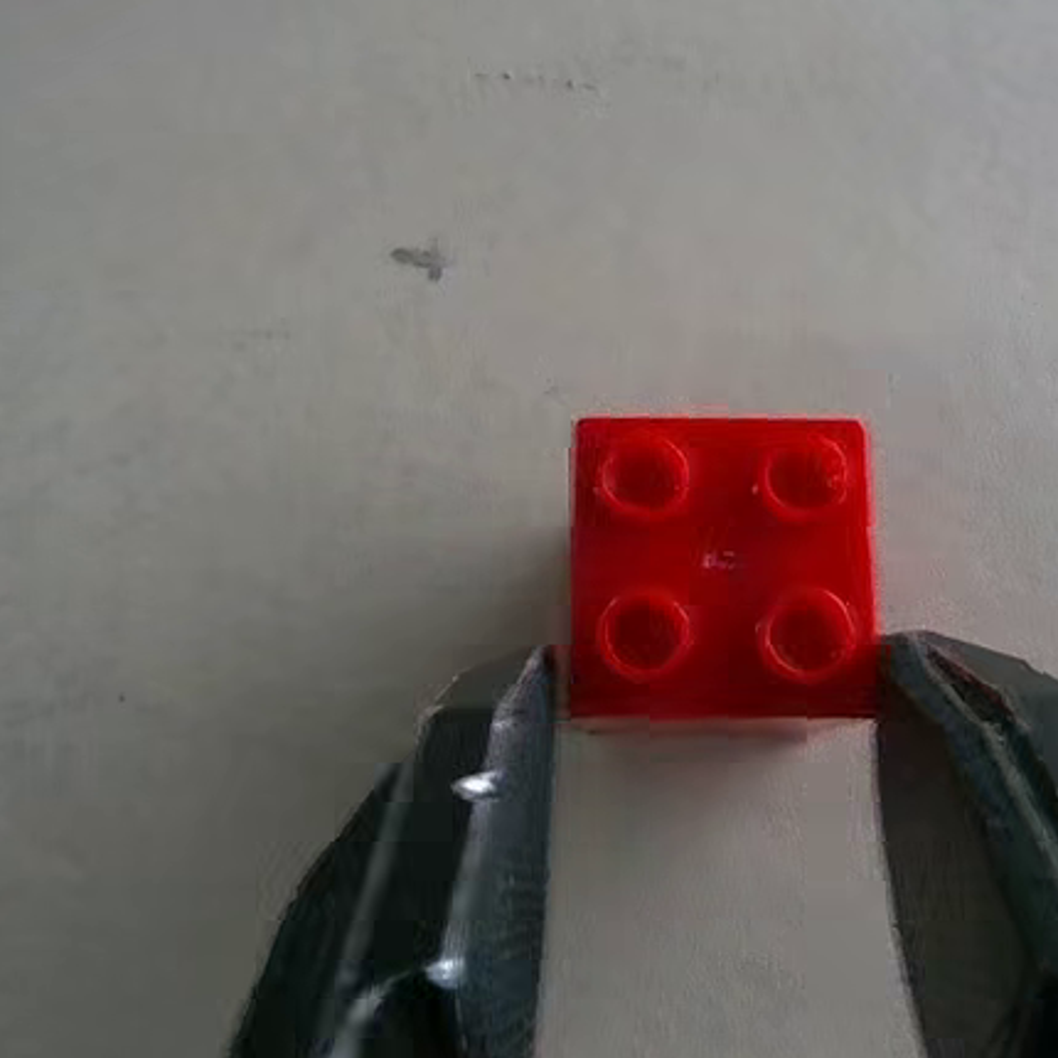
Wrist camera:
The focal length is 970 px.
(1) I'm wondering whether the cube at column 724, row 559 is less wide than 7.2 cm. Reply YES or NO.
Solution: YES
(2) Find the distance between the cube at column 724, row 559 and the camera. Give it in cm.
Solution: 9.7
